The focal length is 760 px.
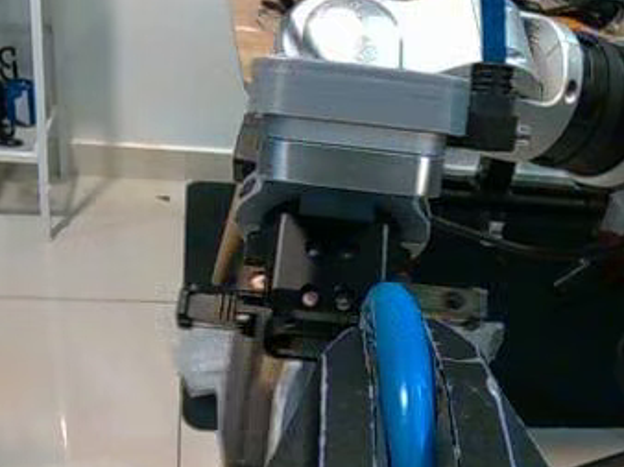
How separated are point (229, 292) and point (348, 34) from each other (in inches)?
3.80

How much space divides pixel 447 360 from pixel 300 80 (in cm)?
12.2

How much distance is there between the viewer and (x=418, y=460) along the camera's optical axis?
0.246 feet

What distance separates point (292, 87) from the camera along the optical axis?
19.7cm

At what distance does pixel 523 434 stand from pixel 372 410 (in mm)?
16

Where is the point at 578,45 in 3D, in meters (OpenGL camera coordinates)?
(0.114, 0.081, -0.319)

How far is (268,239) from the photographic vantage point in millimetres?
232

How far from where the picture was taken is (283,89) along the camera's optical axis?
0.20 m

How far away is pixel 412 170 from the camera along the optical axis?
206 millimetres

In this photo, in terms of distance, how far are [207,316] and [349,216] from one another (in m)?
0.06

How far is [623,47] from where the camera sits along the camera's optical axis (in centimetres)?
33.4

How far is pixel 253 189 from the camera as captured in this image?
0.23 m

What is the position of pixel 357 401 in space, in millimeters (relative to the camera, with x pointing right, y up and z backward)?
(5, -18, -81)

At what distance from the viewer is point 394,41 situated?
26.7cm

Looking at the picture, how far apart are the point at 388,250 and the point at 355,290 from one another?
0.058 feet

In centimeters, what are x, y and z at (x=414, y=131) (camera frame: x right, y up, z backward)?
(2.7, 2.7, -20.0)

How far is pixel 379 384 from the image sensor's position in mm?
82

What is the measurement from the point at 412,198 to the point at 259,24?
75.8cm
